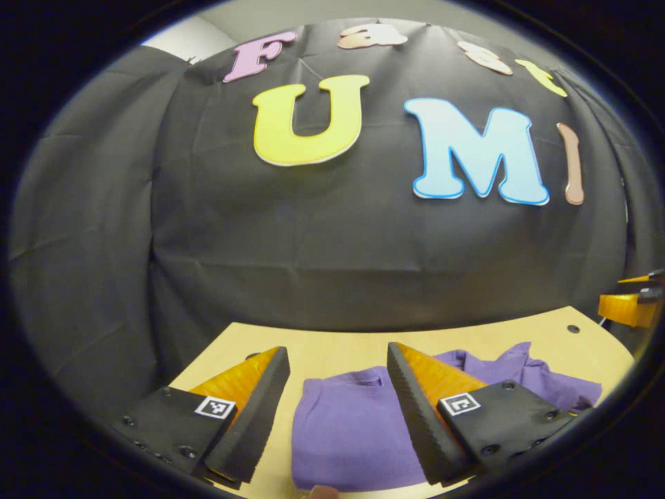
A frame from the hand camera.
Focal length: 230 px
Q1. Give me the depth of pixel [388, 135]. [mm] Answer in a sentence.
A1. Relative to the camera, pixel [388, 135] sits at a depth of 442 millimetres.

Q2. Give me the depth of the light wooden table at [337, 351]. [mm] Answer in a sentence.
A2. Relative to the camera, the light wooden table at [337, 351] sits at a depth of 432 millimetres.

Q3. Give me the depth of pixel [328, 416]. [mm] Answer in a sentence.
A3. Relative to the camera, pixel [328, 416] sits at a depth of 232 millimetres.

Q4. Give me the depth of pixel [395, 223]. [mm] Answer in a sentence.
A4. Relative to the camera, pixel [395, 223] sits at a depth of 479 millimetres.

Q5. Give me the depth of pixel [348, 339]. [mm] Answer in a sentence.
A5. Relative to the camera, pixel [348, 339] sits at a depth of 476 millimetres.

